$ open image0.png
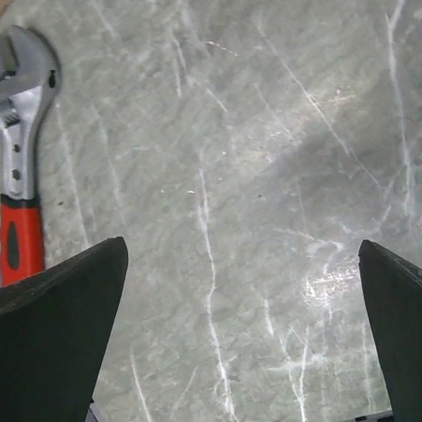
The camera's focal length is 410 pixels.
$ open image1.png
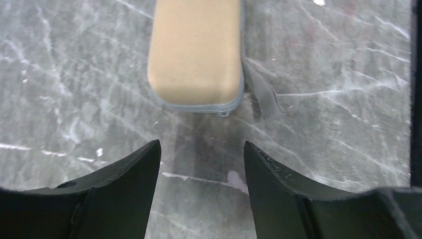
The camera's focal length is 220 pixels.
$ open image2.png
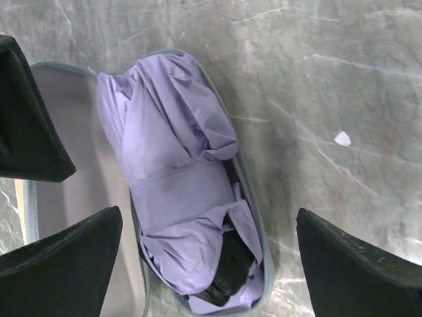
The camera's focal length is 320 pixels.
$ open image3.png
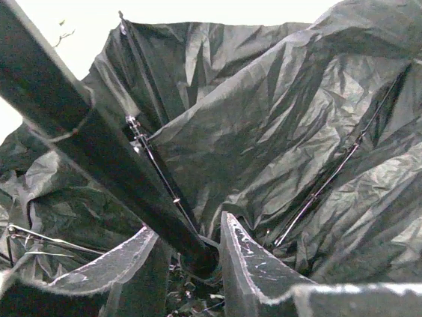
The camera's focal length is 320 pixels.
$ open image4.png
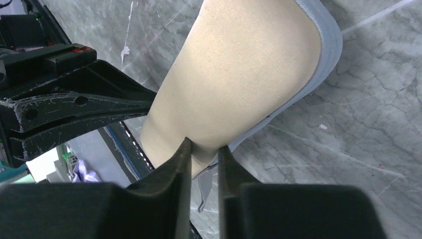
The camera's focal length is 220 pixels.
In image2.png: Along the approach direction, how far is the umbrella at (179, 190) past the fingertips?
2.5cm

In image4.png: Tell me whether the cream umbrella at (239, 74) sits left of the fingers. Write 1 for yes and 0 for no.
0

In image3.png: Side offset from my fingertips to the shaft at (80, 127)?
1.5cm left

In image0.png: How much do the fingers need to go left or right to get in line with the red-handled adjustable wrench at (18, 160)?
17.6cm left

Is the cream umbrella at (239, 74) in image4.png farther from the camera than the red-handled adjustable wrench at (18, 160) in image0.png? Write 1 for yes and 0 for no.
0

